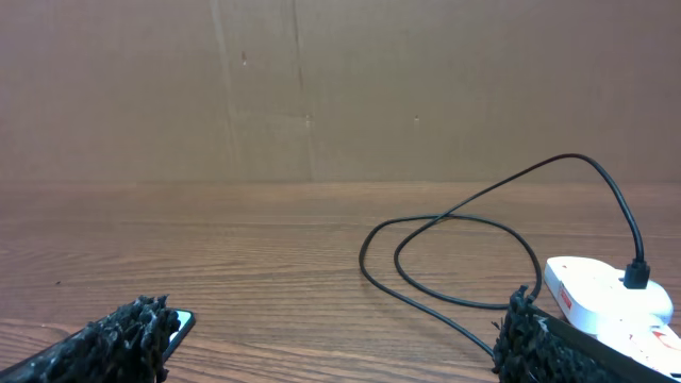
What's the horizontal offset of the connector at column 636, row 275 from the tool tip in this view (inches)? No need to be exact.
9 right
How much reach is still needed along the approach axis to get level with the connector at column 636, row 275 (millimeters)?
143
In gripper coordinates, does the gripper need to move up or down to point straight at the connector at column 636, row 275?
down
